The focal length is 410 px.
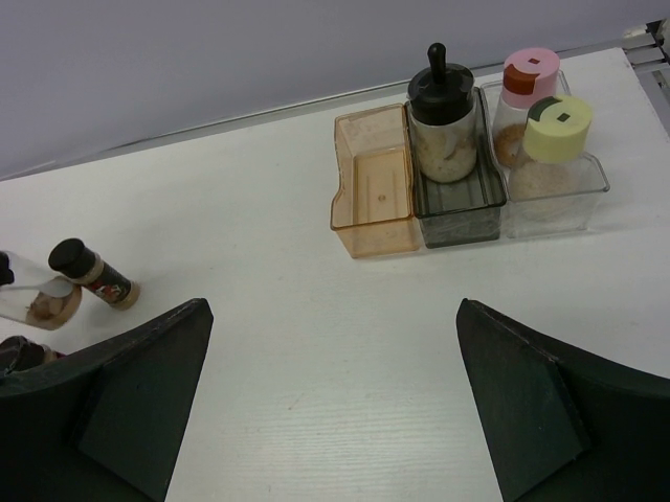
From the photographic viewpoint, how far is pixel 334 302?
42.7 centimetres

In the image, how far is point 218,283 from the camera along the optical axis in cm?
48.5

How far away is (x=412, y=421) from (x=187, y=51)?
540mm

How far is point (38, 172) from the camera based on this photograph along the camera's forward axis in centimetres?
78.2

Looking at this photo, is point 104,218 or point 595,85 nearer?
point 595,85

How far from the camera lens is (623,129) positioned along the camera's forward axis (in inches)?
16.98

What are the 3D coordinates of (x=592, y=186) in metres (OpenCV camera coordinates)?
(0.217, -0.052, 0.340)

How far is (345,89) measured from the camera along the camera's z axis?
0.61 meters

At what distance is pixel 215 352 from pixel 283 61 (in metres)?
0.40

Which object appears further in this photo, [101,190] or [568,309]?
[101,190]

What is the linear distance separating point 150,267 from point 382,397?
345mm

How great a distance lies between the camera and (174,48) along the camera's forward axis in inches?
22.02

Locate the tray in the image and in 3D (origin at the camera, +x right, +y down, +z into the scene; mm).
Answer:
[372, 225], at (38, -22, 385)

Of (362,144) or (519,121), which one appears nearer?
(519,121)

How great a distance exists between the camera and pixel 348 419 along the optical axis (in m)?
0.36

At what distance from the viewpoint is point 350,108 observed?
1.896 feet

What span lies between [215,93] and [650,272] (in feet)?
1.93

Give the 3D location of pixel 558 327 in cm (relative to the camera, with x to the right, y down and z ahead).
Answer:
(19.5, 6.7, 35.1)
